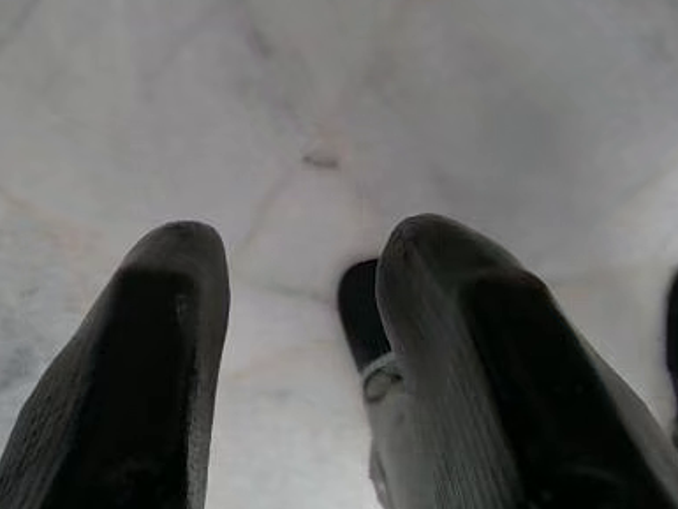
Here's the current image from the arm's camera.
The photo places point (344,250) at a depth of sixty-eight centimetres.
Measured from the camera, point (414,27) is sixty-eight centimetres away.
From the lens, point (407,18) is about sixty-eight centimetres away.
